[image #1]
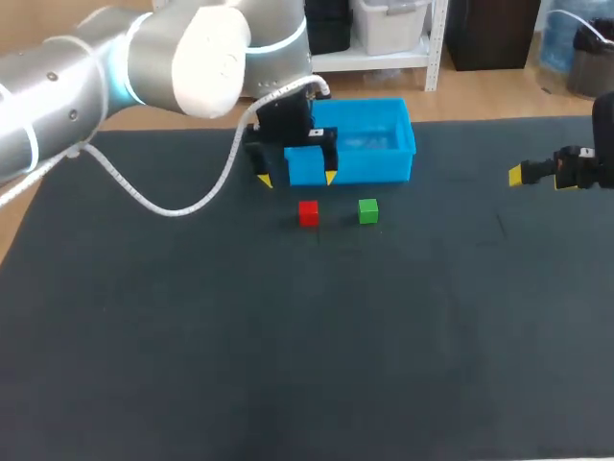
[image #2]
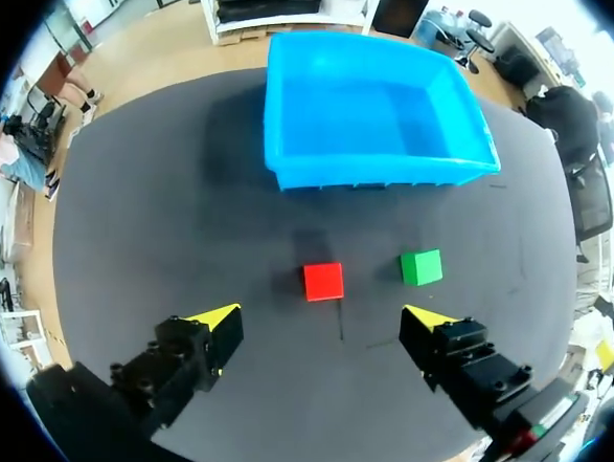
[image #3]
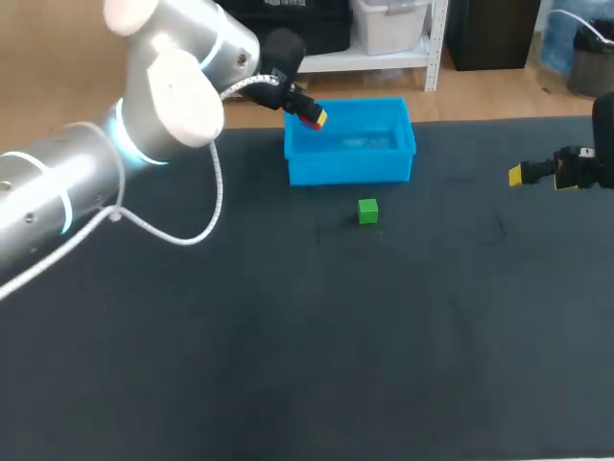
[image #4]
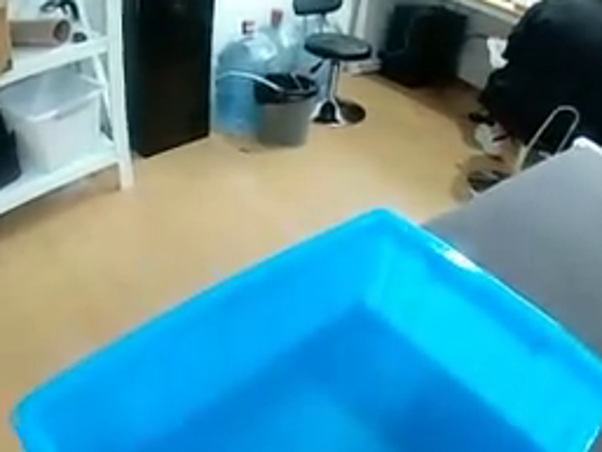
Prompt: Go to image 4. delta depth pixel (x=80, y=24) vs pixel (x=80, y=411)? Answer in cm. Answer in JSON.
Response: {"result_cm": 128.0}

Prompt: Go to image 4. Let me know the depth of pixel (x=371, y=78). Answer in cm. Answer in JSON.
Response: {"result_cm": 282.7}

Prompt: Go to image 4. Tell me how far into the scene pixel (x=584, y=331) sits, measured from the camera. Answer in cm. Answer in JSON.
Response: {"result_cm": 32.1}

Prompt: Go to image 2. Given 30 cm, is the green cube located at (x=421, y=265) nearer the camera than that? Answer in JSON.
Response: {"result": true}

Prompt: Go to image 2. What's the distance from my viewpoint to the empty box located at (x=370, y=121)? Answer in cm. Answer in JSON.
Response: {"result_cm": 22.2}

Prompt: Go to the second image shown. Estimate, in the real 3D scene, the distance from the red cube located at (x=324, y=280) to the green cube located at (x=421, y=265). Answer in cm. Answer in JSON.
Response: {"result_cm": 9.0}

